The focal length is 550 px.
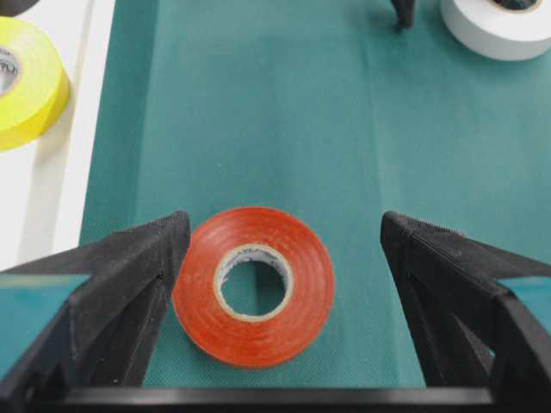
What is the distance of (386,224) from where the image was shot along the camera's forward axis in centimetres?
15.7

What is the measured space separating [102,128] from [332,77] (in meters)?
0.132

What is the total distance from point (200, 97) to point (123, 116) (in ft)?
0.141

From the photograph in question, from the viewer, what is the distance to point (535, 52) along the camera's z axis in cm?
31.3

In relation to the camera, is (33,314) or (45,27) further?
(45,27)

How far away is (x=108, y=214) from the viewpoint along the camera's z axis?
274mm

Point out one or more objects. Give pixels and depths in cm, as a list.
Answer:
- red roll [253, 286]: 26.1 cm

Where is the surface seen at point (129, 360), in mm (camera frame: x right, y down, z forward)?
(-32, 37, 127)

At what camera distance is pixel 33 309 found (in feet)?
0.303

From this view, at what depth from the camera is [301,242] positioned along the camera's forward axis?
0.250 meters

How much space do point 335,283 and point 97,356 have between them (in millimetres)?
154

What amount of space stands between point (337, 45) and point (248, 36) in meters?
0.053

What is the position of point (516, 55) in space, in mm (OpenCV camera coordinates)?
(142, -84, 313)

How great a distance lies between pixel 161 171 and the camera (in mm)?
285

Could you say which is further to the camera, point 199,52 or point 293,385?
point 199,52

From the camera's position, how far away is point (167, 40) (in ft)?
1.050

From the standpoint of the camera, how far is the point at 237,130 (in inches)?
11.70

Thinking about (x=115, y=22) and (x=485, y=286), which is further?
(x=115, y=22)
